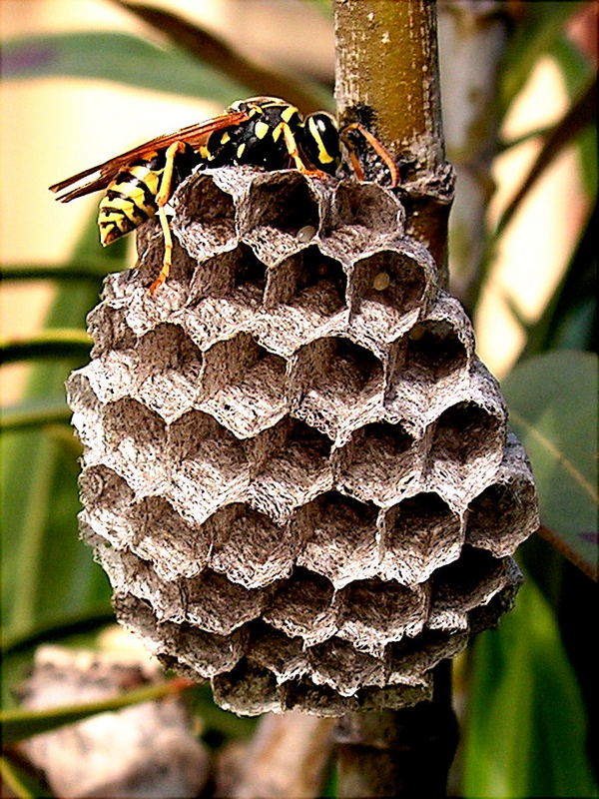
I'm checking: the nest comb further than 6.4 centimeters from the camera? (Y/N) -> Y
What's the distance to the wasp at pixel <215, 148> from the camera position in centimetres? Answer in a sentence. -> The camera is 10.8 centimeters from the wasp at pixel <215, 148>.
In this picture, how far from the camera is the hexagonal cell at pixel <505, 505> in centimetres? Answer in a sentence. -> The hexagonal cell at pixel <505, 505> sits about 10.3 centimeters away.
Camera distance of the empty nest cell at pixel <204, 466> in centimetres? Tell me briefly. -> Maybe 10.3 centimeters.
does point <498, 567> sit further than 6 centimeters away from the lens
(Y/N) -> Y
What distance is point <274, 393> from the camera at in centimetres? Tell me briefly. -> 10.2 centimeters, roughly.
